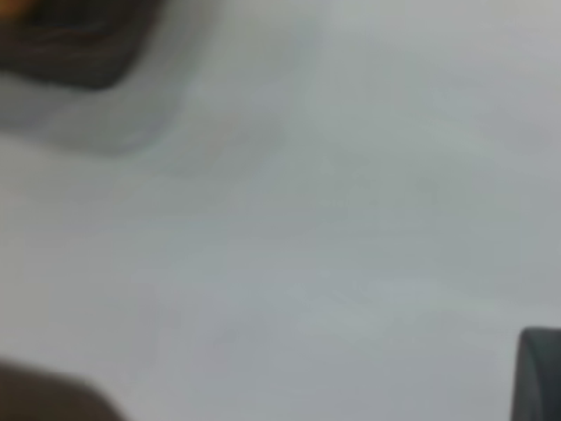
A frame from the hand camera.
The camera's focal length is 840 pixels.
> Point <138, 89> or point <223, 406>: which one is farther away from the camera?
Point <138, 89> lies farther out.
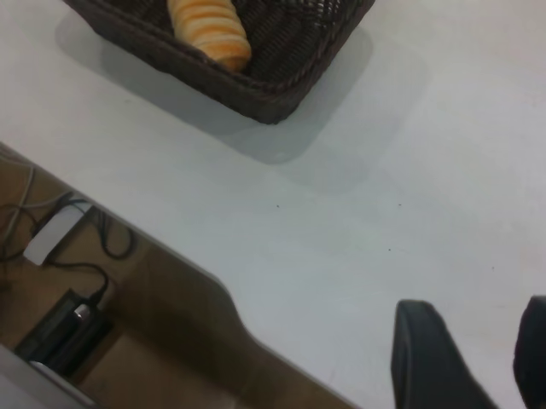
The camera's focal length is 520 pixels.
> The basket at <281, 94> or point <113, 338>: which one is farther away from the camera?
Point <113, 338> lies farther out.
